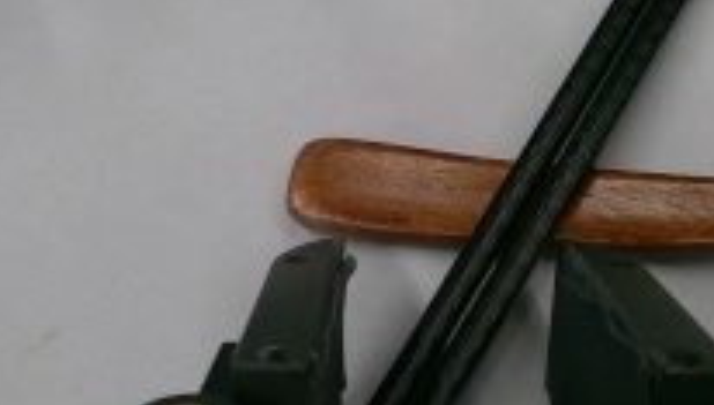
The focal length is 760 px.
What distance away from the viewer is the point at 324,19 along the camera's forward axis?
0.145 m

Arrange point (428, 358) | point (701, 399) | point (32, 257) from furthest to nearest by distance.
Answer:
point (32, 257), point (428, 358), point (701, 399)

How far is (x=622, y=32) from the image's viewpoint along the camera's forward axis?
12.7 centimetres

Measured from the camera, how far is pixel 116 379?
0.384 ft

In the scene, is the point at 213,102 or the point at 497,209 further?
the point at 213,102

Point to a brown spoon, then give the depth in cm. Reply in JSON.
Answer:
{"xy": [698, 205], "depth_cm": 10.9}

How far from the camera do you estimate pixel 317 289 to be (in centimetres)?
8.2

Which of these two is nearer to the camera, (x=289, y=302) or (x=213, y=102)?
(x=289, y=302)

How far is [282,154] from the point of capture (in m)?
0.132

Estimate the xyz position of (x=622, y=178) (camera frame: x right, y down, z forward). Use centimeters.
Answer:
(4.0, -0.4, 11.4)

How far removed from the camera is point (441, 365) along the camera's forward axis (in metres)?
0.108

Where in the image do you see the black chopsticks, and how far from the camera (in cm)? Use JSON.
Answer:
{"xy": [542, 192], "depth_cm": 11.4}

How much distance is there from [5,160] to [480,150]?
86mm

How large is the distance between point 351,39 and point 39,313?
2.85 inches

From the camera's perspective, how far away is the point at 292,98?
0.449 feet

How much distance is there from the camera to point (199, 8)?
15.0 centimetres

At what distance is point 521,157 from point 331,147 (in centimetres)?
3.0

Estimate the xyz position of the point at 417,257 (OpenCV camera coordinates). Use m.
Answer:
(0.010, 0.009, 0.119)

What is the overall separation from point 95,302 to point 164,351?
0.015m
